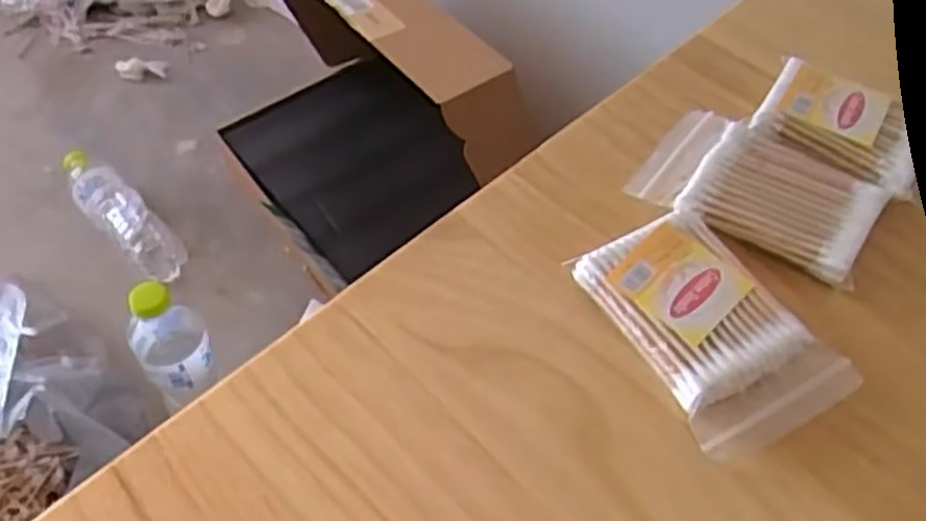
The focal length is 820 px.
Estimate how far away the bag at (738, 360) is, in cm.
30.6
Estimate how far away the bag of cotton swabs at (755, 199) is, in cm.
34.5
